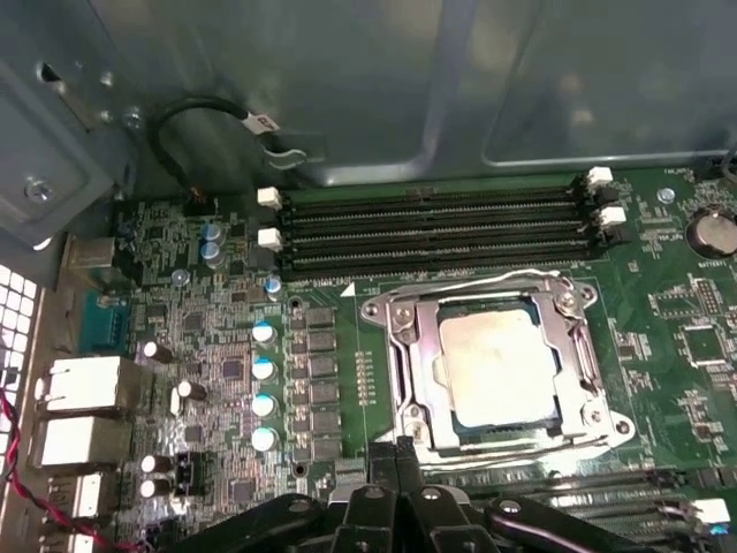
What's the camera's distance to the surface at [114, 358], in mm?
157
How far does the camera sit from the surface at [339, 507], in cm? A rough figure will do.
11
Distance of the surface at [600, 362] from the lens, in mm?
188
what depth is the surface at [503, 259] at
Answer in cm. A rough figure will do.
20
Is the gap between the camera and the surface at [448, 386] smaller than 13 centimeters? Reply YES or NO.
NO
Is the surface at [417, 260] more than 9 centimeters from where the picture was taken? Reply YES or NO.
YES
